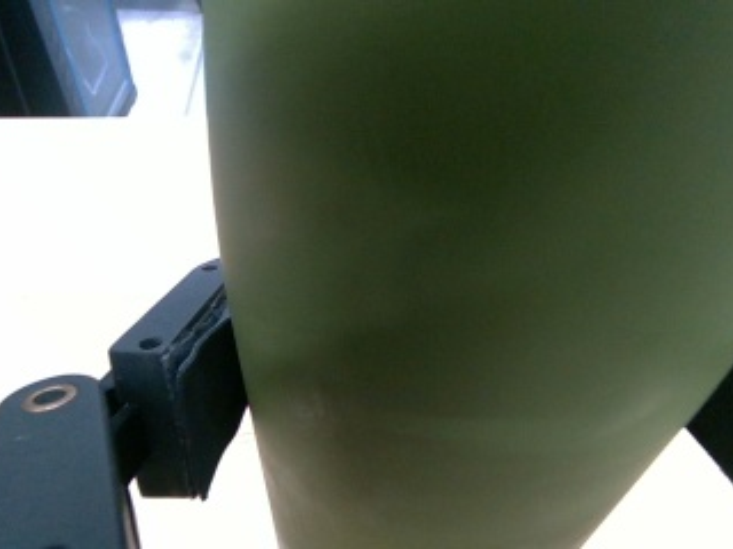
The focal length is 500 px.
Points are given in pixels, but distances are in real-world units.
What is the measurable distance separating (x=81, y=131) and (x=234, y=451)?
0.972 ft

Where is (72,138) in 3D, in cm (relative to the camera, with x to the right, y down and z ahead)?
(-21.0, -9.7, 36.6)

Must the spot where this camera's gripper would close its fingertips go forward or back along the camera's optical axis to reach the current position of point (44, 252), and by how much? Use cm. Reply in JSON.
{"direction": "forward", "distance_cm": 16.2}

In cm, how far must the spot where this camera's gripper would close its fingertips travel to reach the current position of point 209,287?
4.9

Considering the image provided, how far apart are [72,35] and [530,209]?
1.70m

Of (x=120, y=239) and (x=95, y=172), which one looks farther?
(x=95, y=172)

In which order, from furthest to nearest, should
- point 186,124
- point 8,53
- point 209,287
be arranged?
point 8,53 → point 186,124 → point 209,287

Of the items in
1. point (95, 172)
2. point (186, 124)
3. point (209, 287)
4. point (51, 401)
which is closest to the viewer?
point (51, 401)

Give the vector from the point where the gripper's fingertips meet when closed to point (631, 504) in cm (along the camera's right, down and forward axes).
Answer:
(8.2, 8.4, 6.8)

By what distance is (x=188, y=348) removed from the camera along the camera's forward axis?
7.5 centimetres

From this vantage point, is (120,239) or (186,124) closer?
(120,239)

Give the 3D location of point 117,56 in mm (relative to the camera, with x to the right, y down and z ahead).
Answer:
(-832, -735, 1714)

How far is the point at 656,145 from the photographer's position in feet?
0.13

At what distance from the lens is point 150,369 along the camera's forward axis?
7.1 centimetres

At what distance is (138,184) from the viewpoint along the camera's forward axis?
326mm

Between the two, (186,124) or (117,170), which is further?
(186,124)

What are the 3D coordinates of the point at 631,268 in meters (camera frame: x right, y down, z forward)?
(0.025, -0.001, 0.045)

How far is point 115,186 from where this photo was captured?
1.061 feet

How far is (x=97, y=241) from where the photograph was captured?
282mm

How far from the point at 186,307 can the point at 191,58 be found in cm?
247.7

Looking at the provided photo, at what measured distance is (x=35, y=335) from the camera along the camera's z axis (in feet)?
0.76

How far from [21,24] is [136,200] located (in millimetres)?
1100

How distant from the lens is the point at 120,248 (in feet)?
0.91

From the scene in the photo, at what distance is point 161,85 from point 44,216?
76.43 inches

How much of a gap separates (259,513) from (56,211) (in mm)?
226

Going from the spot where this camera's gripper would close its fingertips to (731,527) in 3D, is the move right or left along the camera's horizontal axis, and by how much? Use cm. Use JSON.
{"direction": "right", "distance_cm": 11.7}

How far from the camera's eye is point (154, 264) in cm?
27.0
